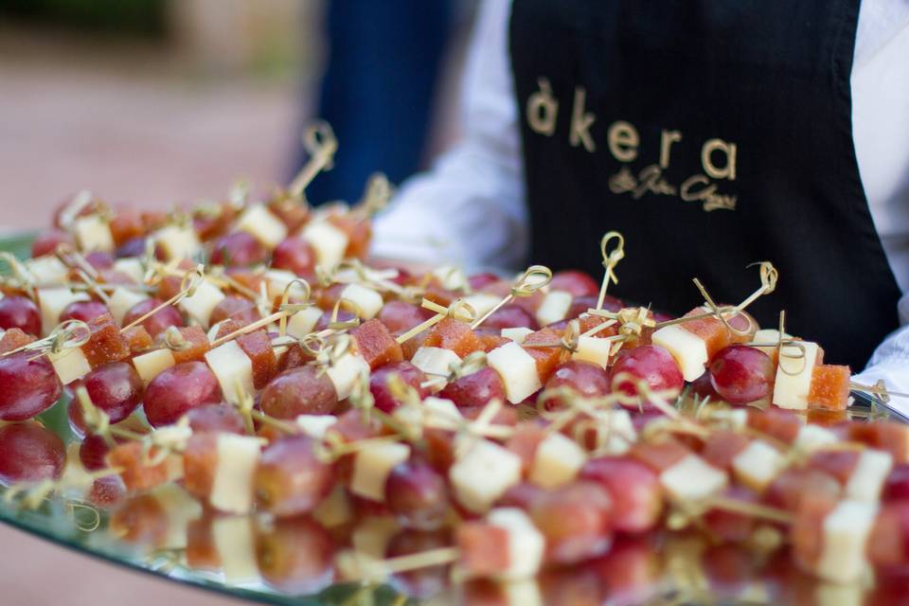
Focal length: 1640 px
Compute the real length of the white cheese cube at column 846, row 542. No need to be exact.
1 inch

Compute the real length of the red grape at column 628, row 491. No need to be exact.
1 inch

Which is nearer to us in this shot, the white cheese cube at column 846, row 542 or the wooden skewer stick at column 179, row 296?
the white cheese cube

